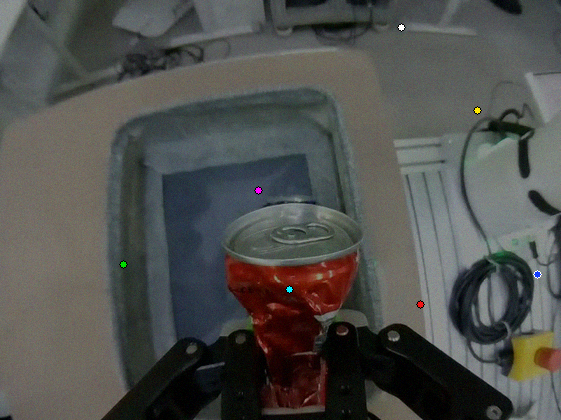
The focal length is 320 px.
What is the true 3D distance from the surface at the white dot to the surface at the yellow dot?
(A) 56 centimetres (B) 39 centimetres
(A)
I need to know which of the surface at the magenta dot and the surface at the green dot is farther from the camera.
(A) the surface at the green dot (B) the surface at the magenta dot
(B)
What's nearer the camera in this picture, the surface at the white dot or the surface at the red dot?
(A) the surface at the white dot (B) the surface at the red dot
(B)
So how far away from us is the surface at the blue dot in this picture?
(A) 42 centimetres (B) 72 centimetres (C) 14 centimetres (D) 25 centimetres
(A)
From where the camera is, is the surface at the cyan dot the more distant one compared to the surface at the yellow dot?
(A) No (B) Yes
(A)
